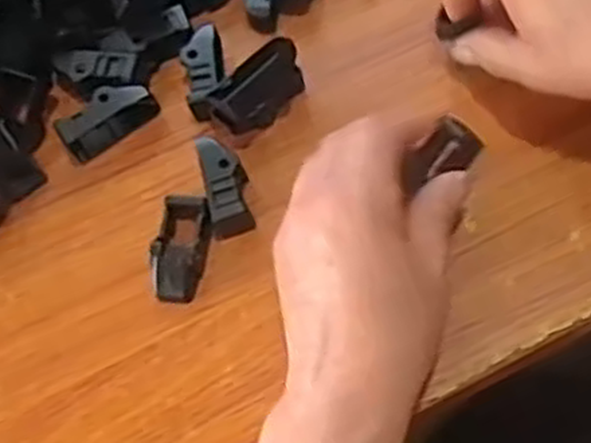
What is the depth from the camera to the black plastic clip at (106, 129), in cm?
45.1
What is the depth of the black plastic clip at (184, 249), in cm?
41.7
